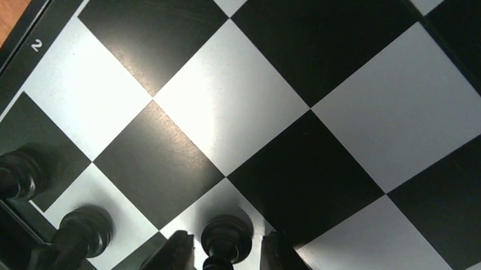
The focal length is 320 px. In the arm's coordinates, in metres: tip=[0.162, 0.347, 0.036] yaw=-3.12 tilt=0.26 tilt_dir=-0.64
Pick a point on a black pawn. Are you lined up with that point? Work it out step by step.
Black pawn: at (227, 236)
Spot straight below the gripper: (230, 249)
Error right in the image ≈ -0.001 m
Error up in the image ≈ 0.005 m
Image right, in the arm's axes = (cos(yaw), sin(yaw)) = (cos(-3.12), sin(-3.12)) = (-1.000, -0.022)
Image up, in the arm's axes = (-sin(yaw), cos(yaw)) = (0.022, -1.000)
Move = error right × image right + error up × image up = -0.001 × (-1.000, -0.022) + 0.005 × (0.022, -1.000) = (0.001, -0.005) m
Goal = tip + move = (0.162, 0.347) + (0.001, -0.005) = (0.163, 0.342) m
Length of the move = √(0.001² + (-0.005)²) = 0.005 m
Lined up (within 0.02 m)? 0.005 < 0.02, so yes
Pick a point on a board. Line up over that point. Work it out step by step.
Board: at (295, 84)
Spot straight below the gripper: (230, 249)
Error right in the image ≈ 0.016 m
Error up in the image ≈ 0.049 m
Image right, in the arm's axes = (cos(yaw), sin(yaw)) = (cos(-3.12), sin(-3.12)) = (-1.000, -0.022)
Image up, in the arm's axes = (-sin(yaw), cos(yaw)) = (0.022, -1.000)
Move = error right × image right + error up × image up = 0.016 × (-1.000, -0.022) + 0.049 × (0.022, -1.000) = (-0.015, -0.049) m
Goal = tip + move = (0.162, 0.347) + (-0.015, -0.049) = (0.147, 0.298) m
Length of the move = √((-0.015)² + (-0.049)²) = 0.051 m
Lined up before the move (within 0.02 m)? 0.051 ≥ 0.02, so no
